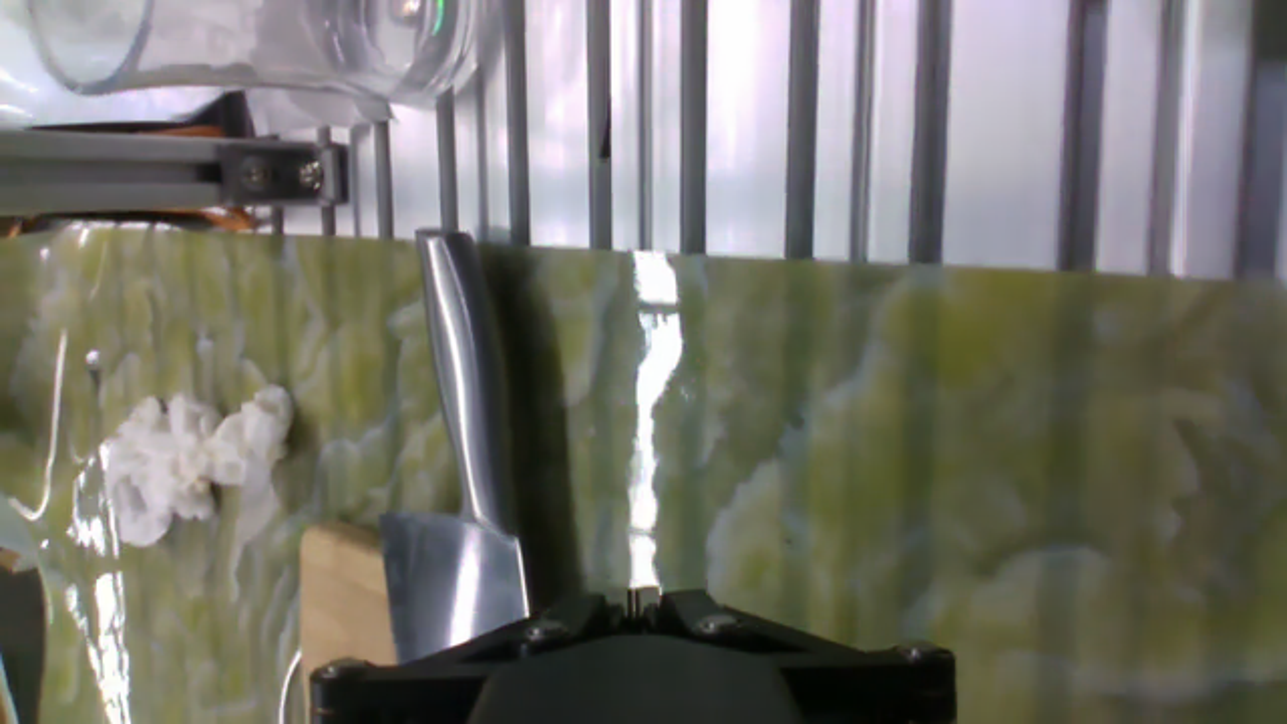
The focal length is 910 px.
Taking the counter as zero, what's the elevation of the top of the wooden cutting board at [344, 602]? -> 0.019 m.
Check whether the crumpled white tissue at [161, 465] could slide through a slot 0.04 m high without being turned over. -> Yes.
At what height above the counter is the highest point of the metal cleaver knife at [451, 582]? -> 0.025 m.
